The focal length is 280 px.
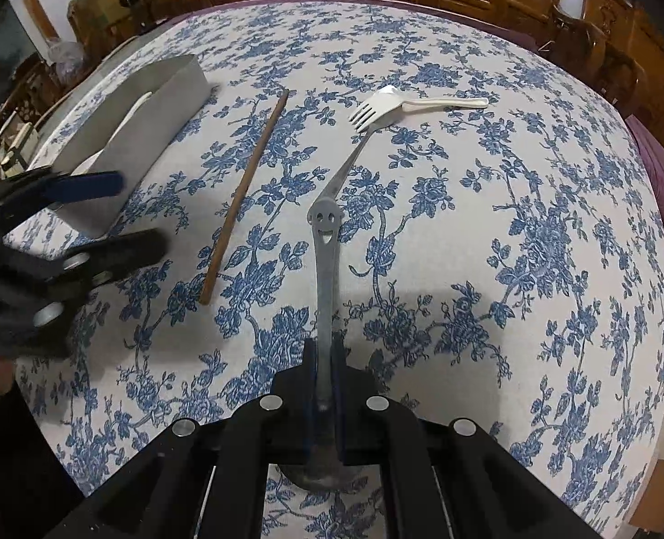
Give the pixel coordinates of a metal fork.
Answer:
(361, 123)

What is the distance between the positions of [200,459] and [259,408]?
0.080 ft

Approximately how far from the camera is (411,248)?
16.1cm

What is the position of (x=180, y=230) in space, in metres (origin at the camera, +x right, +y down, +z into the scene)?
(-0.108, -0.029, 0.178)

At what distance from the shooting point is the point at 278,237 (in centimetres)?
16.9

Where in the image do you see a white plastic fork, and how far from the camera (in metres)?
(434,103), 0.207 metres

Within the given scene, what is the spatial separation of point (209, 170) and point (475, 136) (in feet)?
0.72

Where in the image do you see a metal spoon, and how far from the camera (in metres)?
(325,264), 0.155 metres

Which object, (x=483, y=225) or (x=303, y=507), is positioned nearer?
(x=303, y=507)

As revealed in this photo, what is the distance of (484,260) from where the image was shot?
155 mm

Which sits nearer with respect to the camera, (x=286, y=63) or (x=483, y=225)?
(x=483, y=225)

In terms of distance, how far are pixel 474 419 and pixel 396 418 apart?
0.282 ft

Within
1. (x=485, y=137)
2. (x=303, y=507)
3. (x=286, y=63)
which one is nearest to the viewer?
(x=303, y=507)

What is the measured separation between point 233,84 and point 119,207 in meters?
0.18

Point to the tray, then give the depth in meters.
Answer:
[143, 141], 0.188 meters

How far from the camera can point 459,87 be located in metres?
0.22

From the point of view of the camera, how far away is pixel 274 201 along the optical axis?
0.18 meters

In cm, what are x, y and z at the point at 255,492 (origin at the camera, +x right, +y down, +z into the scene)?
(-1.7, 5.1, 4.7)

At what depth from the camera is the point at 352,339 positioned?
0.14 meters

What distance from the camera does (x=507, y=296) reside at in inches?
5.72

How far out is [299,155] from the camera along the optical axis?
0.19 meters
